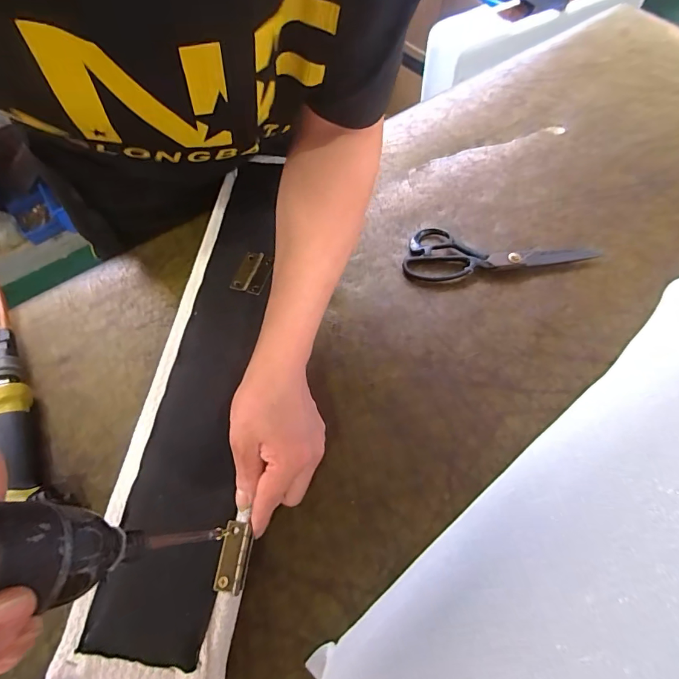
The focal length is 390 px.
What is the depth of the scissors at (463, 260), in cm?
47.3
